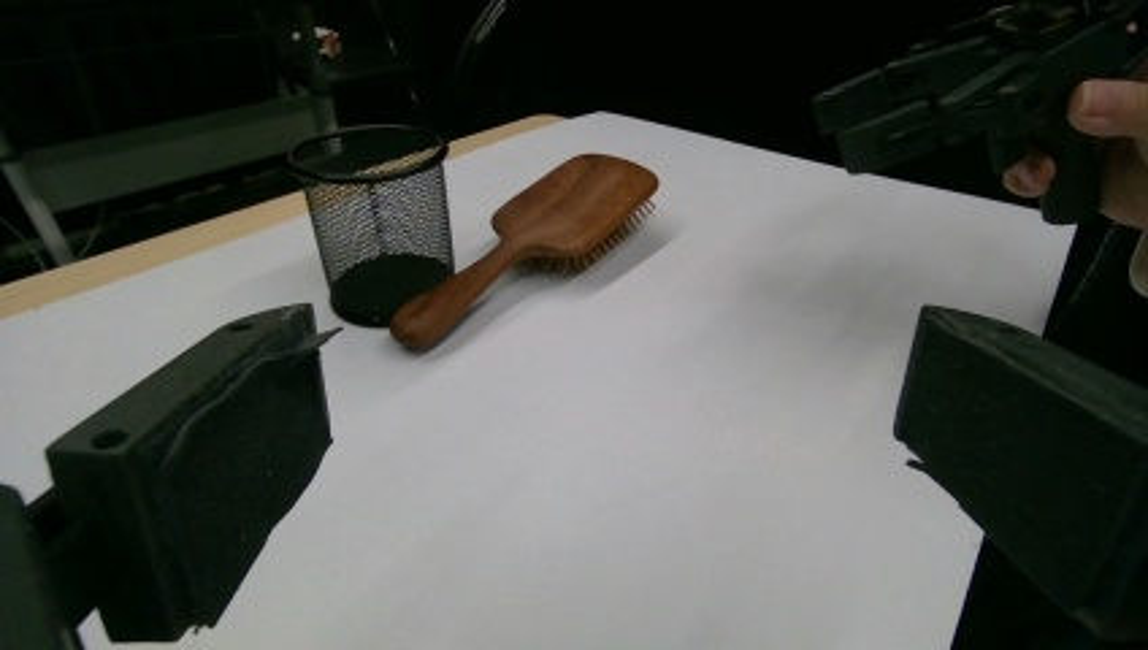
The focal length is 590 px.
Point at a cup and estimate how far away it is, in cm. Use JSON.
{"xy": [404, 236], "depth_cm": 33.3}
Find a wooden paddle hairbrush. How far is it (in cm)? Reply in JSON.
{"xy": [575, 212], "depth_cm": 40.3}
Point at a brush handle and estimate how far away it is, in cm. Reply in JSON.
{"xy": [429, 318], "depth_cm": 33.3}
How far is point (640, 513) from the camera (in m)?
0.252
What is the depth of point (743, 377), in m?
0.327
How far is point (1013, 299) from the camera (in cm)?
39.7
